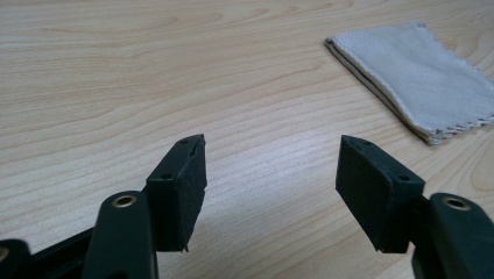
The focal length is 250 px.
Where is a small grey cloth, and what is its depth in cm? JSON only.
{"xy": [435, 90], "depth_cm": 20.8}
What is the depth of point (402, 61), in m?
0.23
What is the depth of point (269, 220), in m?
0.12
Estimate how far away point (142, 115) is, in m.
0.15
